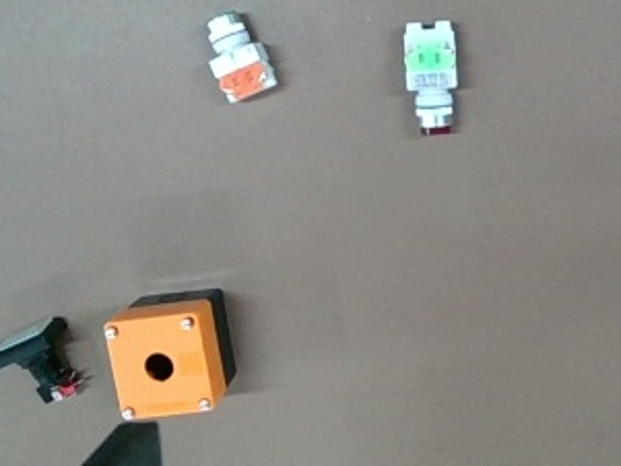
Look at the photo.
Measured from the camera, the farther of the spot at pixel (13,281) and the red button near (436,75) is the spot at pixel (13,281).
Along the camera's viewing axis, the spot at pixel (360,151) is 624 mm out.
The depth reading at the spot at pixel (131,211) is 670 mm.
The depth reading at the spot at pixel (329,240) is 646 mm.
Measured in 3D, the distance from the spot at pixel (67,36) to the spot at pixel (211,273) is 215 mm.
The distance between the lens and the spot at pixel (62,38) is 646 mm.
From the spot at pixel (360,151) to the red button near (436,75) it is 90 mm.
